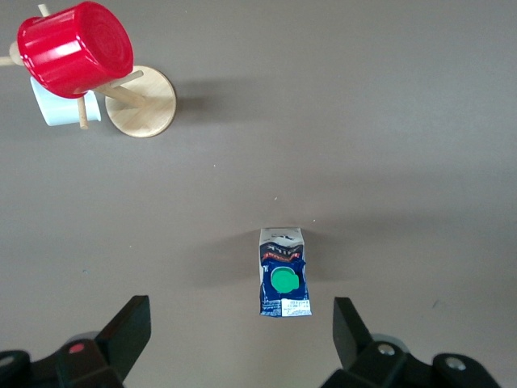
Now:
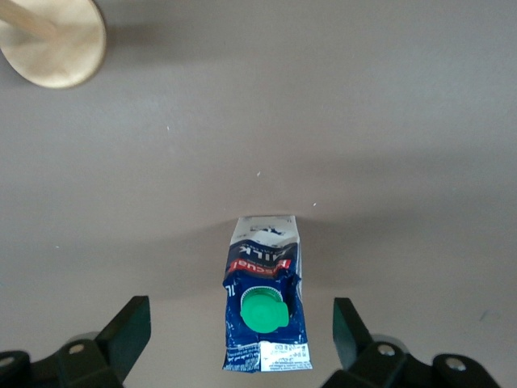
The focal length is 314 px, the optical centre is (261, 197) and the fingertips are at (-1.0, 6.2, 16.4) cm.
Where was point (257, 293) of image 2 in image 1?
[281, 270]
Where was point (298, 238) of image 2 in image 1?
[303, 242]
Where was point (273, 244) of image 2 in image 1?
[287, 245]
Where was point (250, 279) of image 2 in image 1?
[276, 262]
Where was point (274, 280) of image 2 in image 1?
[290, 263]
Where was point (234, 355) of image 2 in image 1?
[267, 305]
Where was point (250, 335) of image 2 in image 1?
[276, 294]
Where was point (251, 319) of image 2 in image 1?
[277, 285]
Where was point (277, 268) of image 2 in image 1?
[292, 257]
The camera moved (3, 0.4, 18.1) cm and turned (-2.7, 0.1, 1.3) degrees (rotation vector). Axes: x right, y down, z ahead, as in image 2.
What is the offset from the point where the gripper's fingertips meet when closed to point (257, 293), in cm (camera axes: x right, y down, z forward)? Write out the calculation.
Same point in image 1: (281, 270)
Lens distortion: small
With the camera's turn undone = (281, 270) rotated by (2.7, -0.1, -1.3) degrees = (282, 254)
Shift in y = 254 − 293 = -39 px
Pixels from centre = 254 − 197 = 57 px
Depth = (focal length × move down − pixels from centre × move ahead) / shift = (314 × 0.4 − 57 × 18.1) / (-39) = (125.6 − 1031.7) / (-39) = -906.1 / (-39) = 23.2 cm
Right of the camera = (x − centre x) × depth / focal length = (257 − 261) × 23.2 / 314 = -0.3 cm
Down from the camera = (y − centre y) × depth / focal length = (293 − 197) × 23.2 / 314 = 7.1 cm
From the fingertips = (right, down, depth) − fingertips = (-0.3, 7.1, 23.2) − (-1.0, 6.2, 16.4) = (0.7, 0.9, 6.8) cm
Between the fingers? no
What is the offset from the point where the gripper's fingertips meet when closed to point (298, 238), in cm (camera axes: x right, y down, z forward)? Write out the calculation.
Same point in image 1: (303, 242)
Lens distortion: small
With the camera's turn undone = (303, 242) rotated by (2.7, -0.1, -1.3) degrees = (303, 226)
Shift in y = 226 − 238 = -12 px
Pixels from centre = 226 − 197 = 29 px
Depth = (focal length × move down − pixels from centre × move ahead) / shift = (314 × 0.4 − 29 × 18.1) / (-12) = (125.6 − 524.9) / (-12) = -399.3 / (-12) = 33.3 cm
Right of the camera = (x − centre x) × depth / focal length = (298 − 261) × 33.3 / 314 = 3.9 cm
Down from the camera = (y − centre y) × depth / focal length = (238 − 197) × 33.3 / 314 = 4.3 cm
From the fingertips = (right, down, depth) − fingertips = (3.9, 4.3, 33.3) − (-1.0, 6.2, 16.4) = (4.9, -1.9, 16.9) cm
Between the fingers? no
